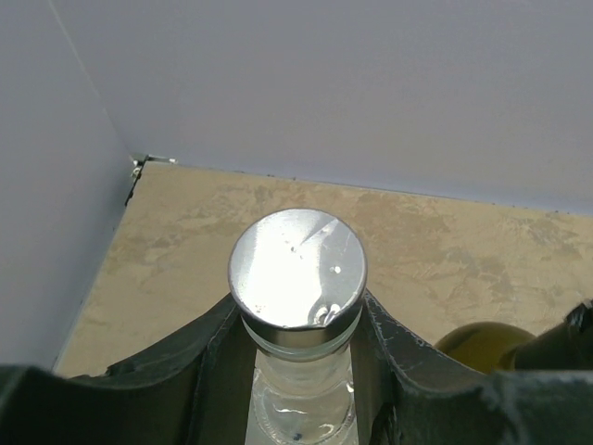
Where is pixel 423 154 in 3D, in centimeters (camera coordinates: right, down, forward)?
(14.6, -7.8, 44.8)

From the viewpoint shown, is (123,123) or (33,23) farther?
(123,123)

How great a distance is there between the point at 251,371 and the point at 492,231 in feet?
1.392

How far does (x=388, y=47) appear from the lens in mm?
347

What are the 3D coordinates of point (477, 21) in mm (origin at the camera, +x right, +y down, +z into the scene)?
(148, -164, 314)

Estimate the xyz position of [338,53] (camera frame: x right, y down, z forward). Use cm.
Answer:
(3.9, -15.3, 36.0)

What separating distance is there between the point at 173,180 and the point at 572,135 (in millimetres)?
449

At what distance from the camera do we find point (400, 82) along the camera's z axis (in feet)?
1.226

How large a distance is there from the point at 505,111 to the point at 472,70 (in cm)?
6.3

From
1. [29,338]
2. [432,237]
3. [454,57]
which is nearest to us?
[454,57]

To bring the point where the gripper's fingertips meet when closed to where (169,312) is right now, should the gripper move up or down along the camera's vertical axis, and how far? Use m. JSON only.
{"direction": "down", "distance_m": 0.066}

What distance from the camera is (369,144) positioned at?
44.9cm

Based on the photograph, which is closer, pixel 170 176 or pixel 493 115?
pixel 493 115

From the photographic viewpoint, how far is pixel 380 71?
1.209 ft

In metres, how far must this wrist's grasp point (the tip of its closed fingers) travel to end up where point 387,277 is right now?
0.301

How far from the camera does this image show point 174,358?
7.9 cm

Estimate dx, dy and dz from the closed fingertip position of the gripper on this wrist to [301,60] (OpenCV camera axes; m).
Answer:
(0.002, -0.176, 0.225)

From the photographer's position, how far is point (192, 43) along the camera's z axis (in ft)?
1.236

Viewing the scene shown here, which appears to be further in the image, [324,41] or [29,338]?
[29,338]

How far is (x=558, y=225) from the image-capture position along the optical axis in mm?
465

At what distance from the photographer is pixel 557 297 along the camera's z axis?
0.417m

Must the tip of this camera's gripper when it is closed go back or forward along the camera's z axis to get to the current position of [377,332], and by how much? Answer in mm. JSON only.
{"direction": "back", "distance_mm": 56}

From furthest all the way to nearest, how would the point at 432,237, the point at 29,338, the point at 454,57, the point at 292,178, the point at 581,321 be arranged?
the point at 292,178 → the point at 432,237 → the point at 29,338 → the point at 454,57 → the point at 581,321

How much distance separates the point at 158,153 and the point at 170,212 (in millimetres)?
93

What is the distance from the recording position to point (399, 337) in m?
0.090

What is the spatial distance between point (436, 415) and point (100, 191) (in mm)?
490

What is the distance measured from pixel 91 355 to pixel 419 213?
379 millimetres
